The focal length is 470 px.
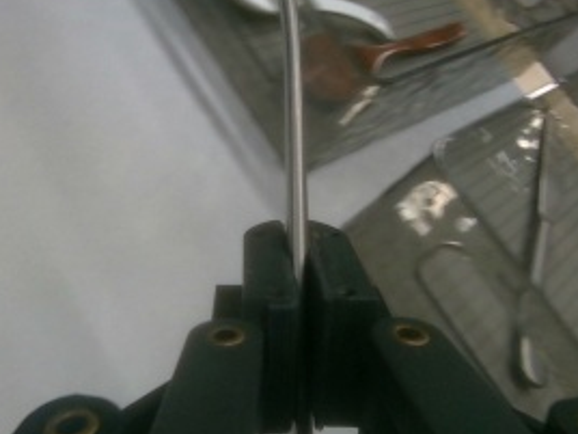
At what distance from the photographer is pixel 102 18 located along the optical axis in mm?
242

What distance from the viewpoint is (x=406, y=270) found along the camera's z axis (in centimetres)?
21.7

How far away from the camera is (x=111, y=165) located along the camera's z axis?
8.21 inches

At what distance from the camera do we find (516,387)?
0.198 meters

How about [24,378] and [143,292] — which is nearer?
[24,378]

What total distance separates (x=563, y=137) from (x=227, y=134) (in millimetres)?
276

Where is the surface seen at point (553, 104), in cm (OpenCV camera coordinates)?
(20.0, -8.5, 37.6)

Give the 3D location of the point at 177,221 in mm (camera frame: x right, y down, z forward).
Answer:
(-51, 2, 211)

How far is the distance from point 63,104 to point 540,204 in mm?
303

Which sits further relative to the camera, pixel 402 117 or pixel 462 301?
pixel 402 117

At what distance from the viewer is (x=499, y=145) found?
1.097 feet

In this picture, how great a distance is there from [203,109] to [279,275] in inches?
7.06

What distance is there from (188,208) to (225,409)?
0.554ft

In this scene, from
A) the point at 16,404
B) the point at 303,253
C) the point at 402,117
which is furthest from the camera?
the point at 402,117

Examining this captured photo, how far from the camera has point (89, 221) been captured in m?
0.193

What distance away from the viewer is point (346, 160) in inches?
10.69

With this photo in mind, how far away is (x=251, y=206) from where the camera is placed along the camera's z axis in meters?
0.232
